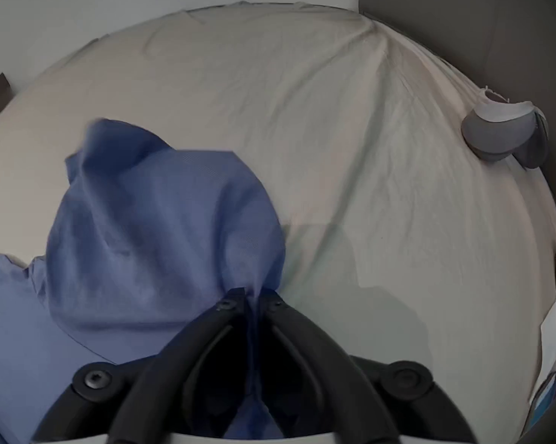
depth to the surface at column 353, row 144 - 15.6 centimetres
the surface at column 354, row 262 depth estimate - 11.6 centimetres
estimated 3D distance, the surface at column 319, row 173 to the surface at column 111, row 245 - 15.3 centimetres
